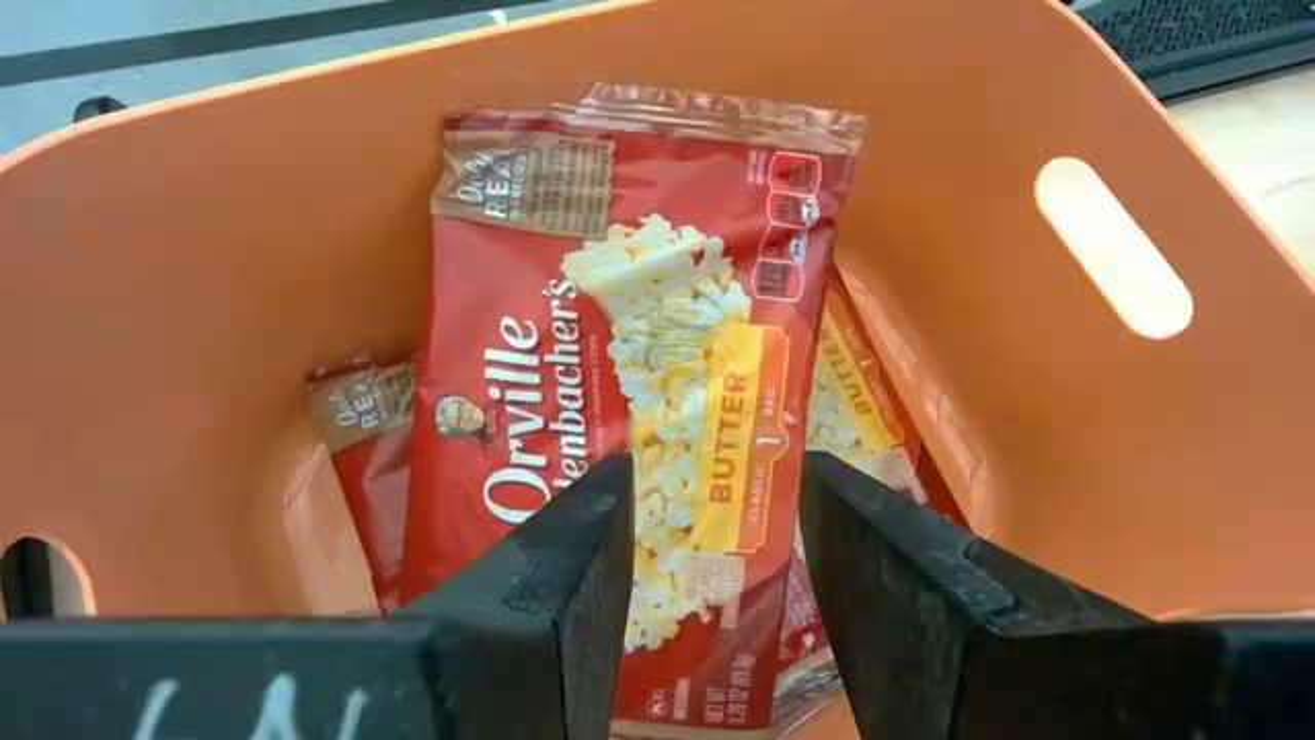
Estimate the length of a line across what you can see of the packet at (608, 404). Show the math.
Actual size ≈ 10.2 cm
Edge pixels: (420, 376), (804, 434)
Apparent size = √((804 - 420)² + (434 - 376)²) = 388 px
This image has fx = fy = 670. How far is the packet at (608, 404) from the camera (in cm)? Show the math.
Depth = focal length · actual size / apparent size = 670 · 10.2 / 388 = 17.6 cm
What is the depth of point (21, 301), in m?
0.144
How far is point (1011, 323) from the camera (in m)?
0.233
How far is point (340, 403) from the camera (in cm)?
22.4
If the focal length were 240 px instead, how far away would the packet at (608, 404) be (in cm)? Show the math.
Depth = focal length · actual size / apparent size = 240 · 10.2 / 388 = 6.3 cm
